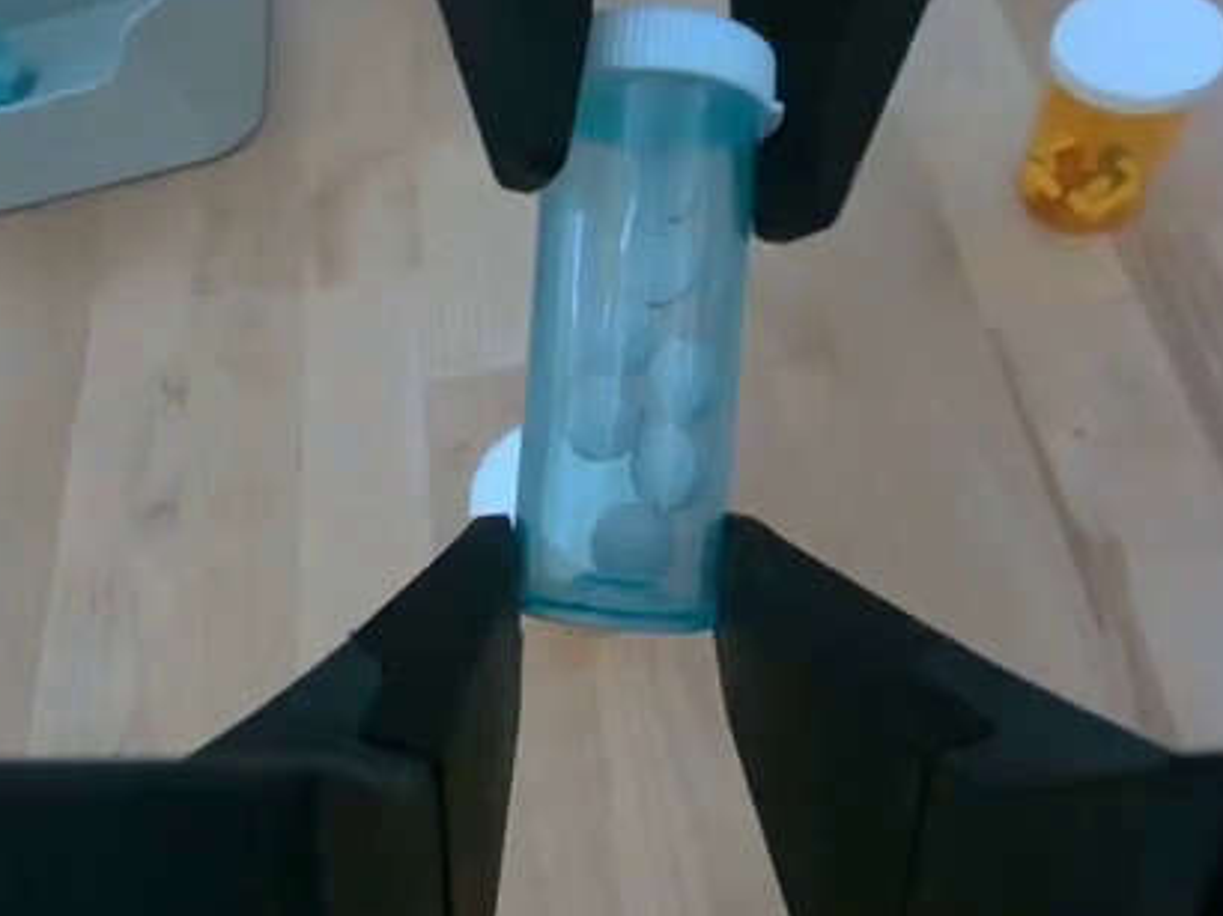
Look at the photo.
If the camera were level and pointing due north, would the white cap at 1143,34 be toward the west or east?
east
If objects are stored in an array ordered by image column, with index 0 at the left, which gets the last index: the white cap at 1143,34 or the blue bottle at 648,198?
the white cap
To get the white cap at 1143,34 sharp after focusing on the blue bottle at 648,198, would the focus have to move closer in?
no
